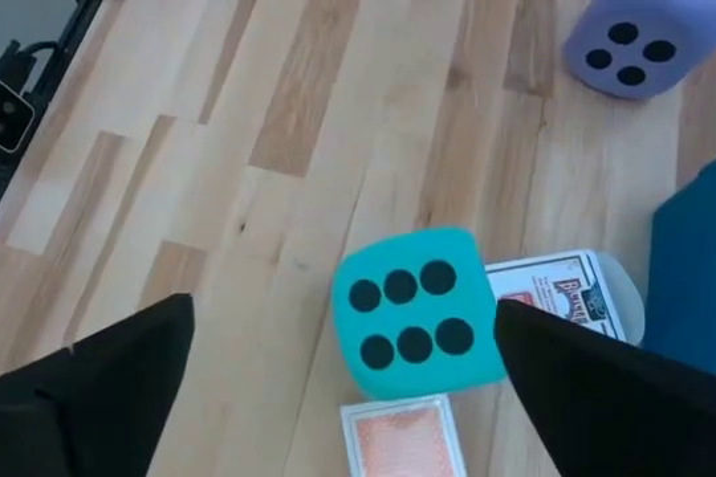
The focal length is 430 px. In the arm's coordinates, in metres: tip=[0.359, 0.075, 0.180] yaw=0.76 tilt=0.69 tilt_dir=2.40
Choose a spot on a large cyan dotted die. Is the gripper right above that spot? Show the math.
Large cyan dotted die: pixel (413, 296)
Spot straight below the gripper: (338, 350)
Gap right in the image ≈ 0.036 m
Gap up in the image ≈ 0.025 m
Image right, in the arm's axes = (cos(yaw), sin(yaw)) = (cos(0.76), sin(0.76)) = (0.725, 0.689)
Image up, in the arm's axes = (-sin(yaw), cos(yaw)) = (-0.689, 0.725)
Move = gap right × image right + gap up × image up = 0.036 × (0.725, 0.689) + 0.025 × (-0.689, 0.725) = (0.009, 0.043) m
Target = tip + move = (0.359, 0.075) + (0.009, 0.043) = (0.368, 0.118) m
Distance to move = √(0.009² + 0.043²) = 0.044 m
Lined up (within 0.02 m)? 0.044 ≥ 0.02, so no
